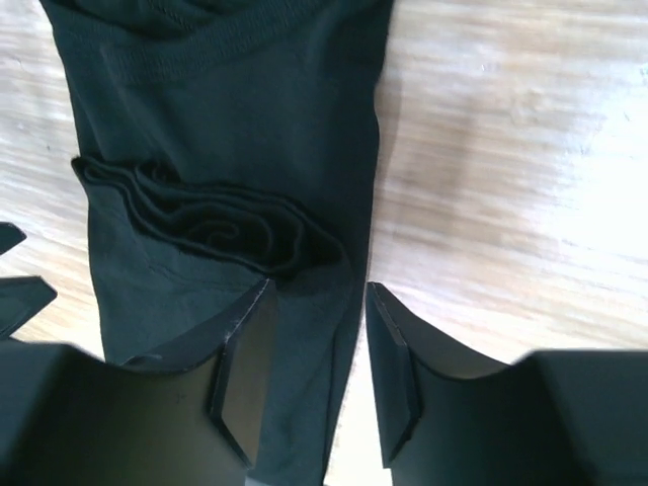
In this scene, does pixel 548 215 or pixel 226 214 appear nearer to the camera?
pixel 548 215

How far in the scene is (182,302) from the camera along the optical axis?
8.44 inches

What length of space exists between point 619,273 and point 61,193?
29.0 centimetres

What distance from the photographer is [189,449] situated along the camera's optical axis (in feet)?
0.207

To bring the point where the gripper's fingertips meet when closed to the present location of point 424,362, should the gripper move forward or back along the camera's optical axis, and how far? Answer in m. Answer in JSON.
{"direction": "back", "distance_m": 0.077}

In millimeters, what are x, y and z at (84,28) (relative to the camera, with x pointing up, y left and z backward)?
(89, 100, -163)

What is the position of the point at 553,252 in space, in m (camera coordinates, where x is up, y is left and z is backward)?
(-0.004, -0.084, -0.146)

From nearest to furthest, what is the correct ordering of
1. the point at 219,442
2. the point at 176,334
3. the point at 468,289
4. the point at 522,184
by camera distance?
1. the point at 219,442
2. the point at 522,184
3. the point at 468,289
4. the point at 176,334

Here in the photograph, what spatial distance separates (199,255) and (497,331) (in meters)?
0.131

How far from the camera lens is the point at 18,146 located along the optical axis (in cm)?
23.9

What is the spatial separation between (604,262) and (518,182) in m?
0.042

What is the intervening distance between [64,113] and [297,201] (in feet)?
0.490

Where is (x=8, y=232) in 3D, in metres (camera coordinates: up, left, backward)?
(0.005, 0.171, -0.211)

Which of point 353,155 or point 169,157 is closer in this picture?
point 353,155

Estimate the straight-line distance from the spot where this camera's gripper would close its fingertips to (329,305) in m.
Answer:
0.025

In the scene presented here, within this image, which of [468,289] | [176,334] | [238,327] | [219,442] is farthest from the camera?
[176,334]

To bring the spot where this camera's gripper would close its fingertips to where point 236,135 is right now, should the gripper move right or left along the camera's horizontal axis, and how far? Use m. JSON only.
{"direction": "left", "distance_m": 0.033}

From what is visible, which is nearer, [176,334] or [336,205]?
[336,205]

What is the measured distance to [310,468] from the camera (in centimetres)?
24.0

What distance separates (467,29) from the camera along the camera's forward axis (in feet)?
0.416

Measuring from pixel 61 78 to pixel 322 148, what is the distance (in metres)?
0.155

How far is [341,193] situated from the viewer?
0.512 ft

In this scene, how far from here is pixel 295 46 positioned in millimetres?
136

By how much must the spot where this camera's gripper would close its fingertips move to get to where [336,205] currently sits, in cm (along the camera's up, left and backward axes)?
(3.3, -0.7, -0.9)

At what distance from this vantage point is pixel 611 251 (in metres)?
0.138

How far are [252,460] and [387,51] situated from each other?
0.443 feet

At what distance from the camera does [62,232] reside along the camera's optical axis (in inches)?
10.22
